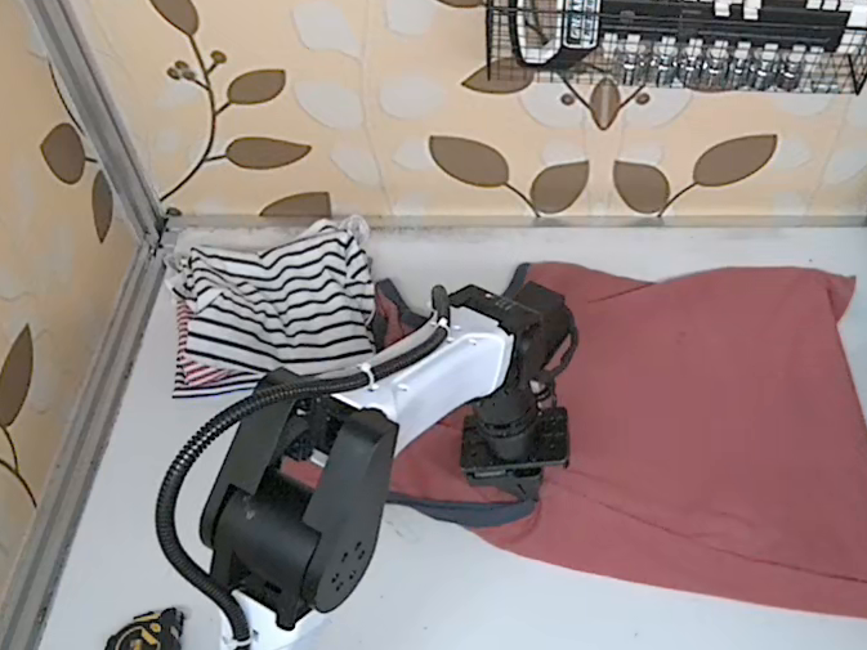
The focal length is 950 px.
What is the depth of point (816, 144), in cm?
117.5
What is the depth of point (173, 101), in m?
1.121
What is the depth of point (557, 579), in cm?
92.7
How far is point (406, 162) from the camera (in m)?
1.195
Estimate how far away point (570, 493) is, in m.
0.964
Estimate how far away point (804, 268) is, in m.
1.179
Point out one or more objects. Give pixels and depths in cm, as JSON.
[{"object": "black white striped tank top", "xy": [260, 313], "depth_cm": 105.0}]
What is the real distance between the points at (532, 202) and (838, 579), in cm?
60.5
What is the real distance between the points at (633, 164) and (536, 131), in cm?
13.4
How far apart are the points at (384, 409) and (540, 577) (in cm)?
41.1
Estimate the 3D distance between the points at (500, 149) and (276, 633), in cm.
73.1
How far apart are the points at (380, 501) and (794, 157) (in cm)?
79.8
